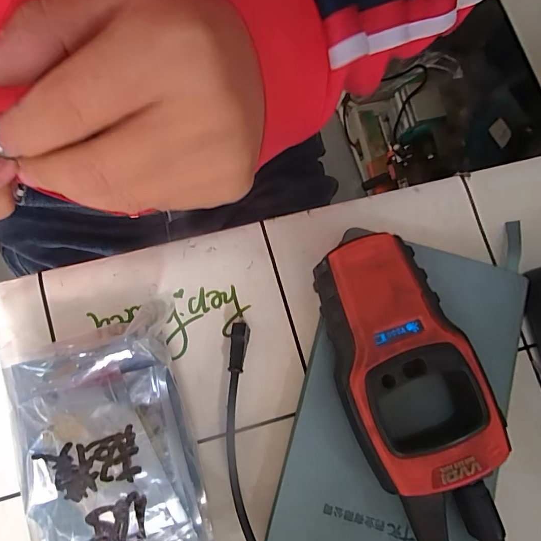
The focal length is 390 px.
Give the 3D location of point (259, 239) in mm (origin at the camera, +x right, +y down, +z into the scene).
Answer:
(-7, -16, 215)

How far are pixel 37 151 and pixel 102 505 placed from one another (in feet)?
0.420

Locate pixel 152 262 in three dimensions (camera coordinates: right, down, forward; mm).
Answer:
(-63, -3, 200)

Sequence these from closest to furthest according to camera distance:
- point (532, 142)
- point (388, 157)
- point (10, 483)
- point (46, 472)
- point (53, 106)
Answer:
point (53, 106), point (46, 472), point (10, 483), point (532, 142), point (388, 157)

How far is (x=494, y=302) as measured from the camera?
0.212 metres

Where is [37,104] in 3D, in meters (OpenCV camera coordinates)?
(-0.067, -0.047, 0.111)

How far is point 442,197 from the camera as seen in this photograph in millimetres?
240

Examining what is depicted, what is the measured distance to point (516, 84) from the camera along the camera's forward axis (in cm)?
83.3

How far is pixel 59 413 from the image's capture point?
136mm

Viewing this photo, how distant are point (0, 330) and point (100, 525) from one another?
107 millimetres

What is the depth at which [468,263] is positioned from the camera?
217 mm

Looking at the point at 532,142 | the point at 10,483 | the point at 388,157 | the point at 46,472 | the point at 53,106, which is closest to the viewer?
the point at 53,106

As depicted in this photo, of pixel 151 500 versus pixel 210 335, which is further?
pixel 210 335

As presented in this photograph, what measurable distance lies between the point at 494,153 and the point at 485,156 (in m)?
0.029

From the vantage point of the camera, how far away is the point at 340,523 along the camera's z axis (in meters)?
0.167

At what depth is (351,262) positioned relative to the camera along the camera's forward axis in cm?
18.0

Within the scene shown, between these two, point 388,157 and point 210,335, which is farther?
point 388,157

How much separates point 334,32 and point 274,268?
0.104 meters

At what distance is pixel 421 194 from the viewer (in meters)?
0.238

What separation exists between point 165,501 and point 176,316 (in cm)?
8.8

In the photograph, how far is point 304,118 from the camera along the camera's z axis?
193 mm

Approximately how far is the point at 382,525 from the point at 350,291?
0.348 feet

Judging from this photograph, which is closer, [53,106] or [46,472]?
[53,106]
